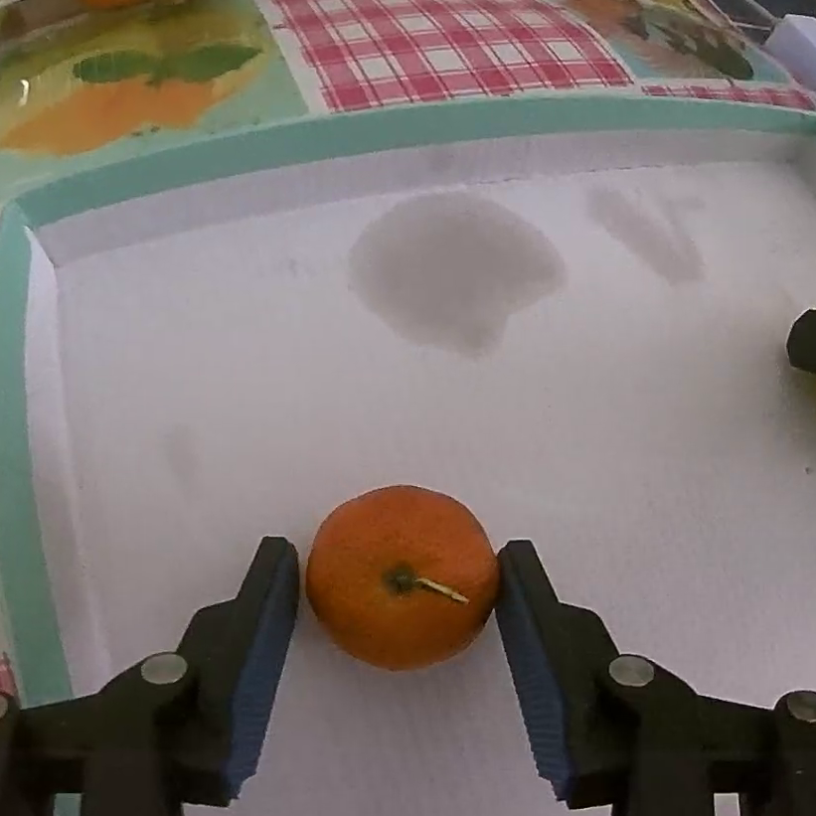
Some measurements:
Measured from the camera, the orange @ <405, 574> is 4.0 inches away.
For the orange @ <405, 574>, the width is 1.4 inches.
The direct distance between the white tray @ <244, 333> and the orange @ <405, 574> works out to 3.0 inches.
